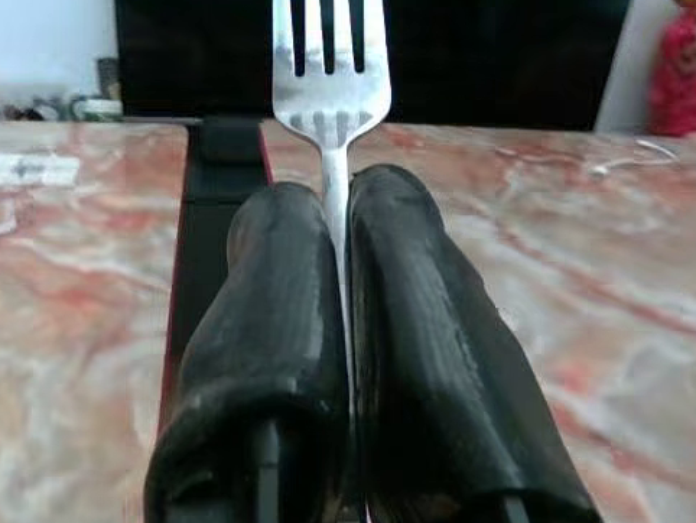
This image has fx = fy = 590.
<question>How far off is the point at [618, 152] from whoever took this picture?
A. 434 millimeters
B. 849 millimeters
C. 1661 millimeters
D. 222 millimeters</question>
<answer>B.</answer>
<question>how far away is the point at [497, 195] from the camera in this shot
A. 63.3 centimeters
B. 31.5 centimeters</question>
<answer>A.</answer>
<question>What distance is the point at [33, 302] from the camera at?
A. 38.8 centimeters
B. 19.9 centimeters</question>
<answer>A.</answer>
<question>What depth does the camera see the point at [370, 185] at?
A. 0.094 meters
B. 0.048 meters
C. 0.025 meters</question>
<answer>A.</answer>
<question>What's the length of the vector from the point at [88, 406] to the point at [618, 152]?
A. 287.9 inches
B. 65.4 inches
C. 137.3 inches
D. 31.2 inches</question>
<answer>D.</answer>
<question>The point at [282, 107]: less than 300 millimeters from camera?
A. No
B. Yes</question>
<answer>B.</answer>
